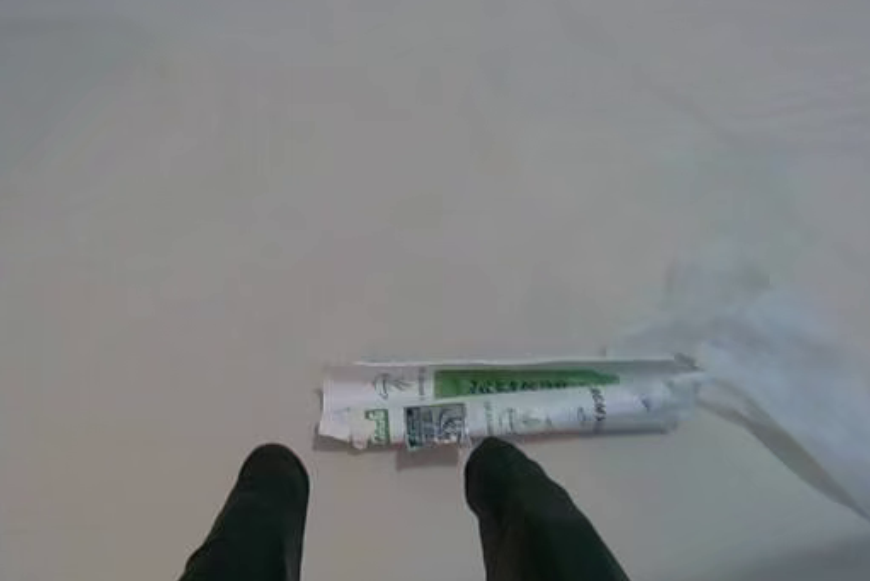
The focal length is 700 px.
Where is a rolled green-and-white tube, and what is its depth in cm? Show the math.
Position in the image: (501, 404)
Endpoints: (320, 408), (693, 400)
Apparent size = sqrt((693 - 320)**2 + (408 - 400)**2) = 373 px
Physical size ~ 14.5 cm
Distance from the camera = focal length * physical size / apparent size = 700 * 14.5 / 373 = 27.2 cm
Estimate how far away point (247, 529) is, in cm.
8.0
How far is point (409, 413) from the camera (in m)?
0.27
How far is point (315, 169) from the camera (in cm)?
41.0
